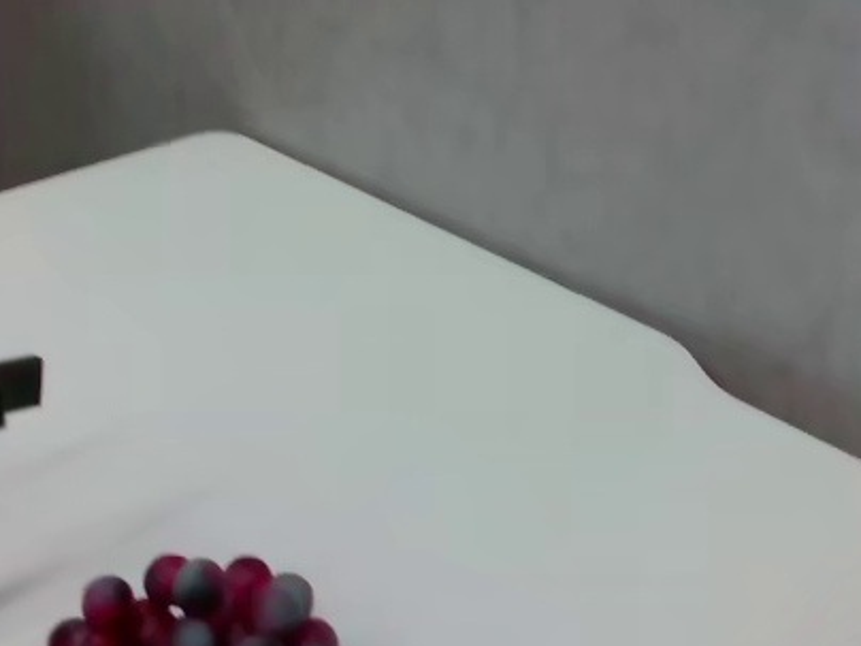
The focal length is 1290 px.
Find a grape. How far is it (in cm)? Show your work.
Pixel: (201, 585)
Edges: (199, 559), (199, 617)
Apparent size = 617 - 559 = 58 px
True size: about 1.9 cm
Depth = focal length * true size / apparent size = 1290 * 1.9 / 58 = 42.3 cm
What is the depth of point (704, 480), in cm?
58.9
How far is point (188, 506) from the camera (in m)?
0.570
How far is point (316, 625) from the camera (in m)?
0.437
